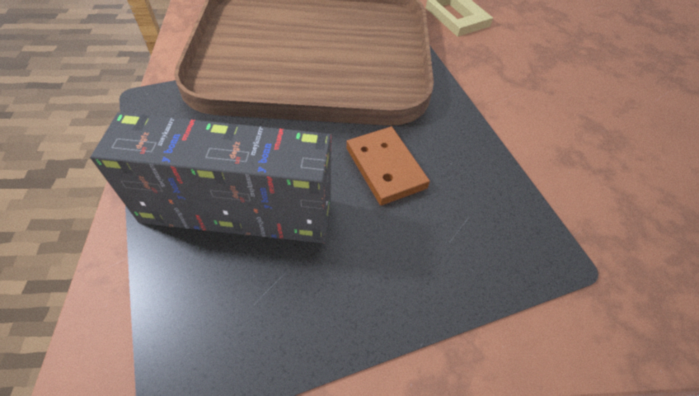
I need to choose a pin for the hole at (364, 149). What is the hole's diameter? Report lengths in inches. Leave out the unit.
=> 0.3
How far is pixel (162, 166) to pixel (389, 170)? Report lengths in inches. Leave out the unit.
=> 8.0
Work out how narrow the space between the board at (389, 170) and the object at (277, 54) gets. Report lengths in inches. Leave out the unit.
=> 0.5
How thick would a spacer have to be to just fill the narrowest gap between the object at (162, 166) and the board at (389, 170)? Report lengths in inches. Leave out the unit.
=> 1.6
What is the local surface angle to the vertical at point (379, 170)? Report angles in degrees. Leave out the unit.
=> 89
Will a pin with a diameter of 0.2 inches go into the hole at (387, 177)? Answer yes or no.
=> yes
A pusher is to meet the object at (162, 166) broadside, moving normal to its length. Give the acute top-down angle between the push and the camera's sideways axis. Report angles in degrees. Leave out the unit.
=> 87
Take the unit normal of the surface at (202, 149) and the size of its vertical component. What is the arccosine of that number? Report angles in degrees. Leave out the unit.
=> 0
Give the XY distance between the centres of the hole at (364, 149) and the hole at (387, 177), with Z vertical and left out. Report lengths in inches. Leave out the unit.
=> 1.6
